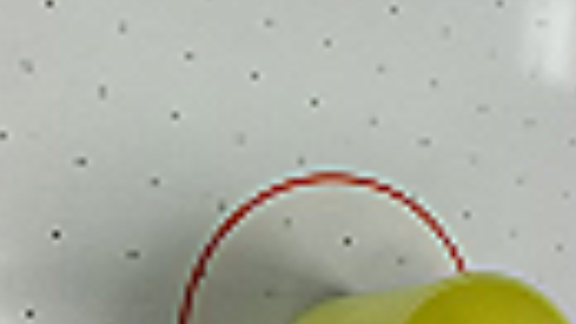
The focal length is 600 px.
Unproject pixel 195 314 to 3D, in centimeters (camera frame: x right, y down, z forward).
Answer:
(-3.3, 5.4, 21.1)

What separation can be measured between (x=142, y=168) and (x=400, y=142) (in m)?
0.107

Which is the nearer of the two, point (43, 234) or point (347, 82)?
point (43, 234)

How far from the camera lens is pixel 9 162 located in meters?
0.200

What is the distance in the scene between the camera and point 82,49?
0.706 ft

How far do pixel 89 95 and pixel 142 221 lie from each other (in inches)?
1.90

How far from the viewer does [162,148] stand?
0.218m

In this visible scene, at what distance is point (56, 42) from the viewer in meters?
0.212

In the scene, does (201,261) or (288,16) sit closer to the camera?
(201,261)

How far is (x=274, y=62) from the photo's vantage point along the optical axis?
0.240m

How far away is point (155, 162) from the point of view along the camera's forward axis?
0.216 metres

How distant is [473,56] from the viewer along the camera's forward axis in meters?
0.276

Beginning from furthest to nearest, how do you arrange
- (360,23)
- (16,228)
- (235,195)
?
(360,23) > (235,195) > (16,228)

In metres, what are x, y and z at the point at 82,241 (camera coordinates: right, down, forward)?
(-0.069, 0.027, 0.203)

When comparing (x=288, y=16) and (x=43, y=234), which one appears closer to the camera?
(x=43, y=234)

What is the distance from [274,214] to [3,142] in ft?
0.320

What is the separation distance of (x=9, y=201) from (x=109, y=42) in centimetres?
6.6

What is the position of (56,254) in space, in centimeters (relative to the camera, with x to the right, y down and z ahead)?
(-7.7, 3.1, 19.9)

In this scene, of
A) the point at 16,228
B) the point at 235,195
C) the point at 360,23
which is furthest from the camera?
the point at 360,23

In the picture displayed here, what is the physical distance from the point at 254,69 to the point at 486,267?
0.424 feet

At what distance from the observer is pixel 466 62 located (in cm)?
27.3

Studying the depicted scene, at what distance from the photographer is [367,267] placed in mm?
237

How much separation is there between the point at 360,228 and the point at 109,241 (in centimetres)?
9.7
